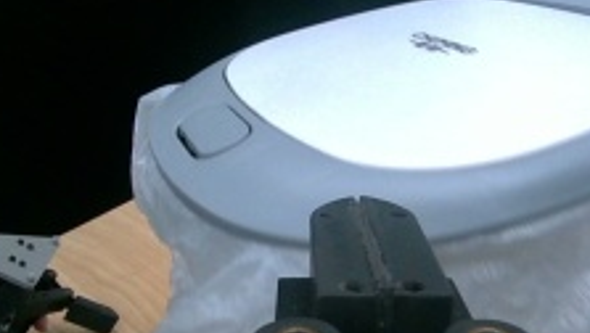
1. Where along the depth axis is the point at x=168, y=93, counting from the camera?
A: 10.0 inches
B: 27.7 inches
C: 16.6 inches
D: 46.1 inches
A
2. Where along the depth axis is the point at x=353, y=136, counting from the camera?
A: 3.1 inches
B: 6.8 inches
B
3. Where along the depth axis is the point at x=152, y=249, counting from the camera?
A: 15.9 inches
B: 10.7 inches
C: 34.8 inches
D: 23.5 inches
D
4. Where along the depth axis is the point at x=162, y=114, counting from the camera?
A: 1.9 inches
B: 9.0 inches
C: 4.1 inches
B
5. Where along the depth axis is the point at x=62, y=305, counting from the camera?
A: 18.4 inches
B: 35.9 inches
A
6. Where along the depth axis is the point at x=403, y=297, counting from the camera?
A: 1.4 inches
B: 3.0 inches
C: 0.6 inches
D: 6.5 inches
B
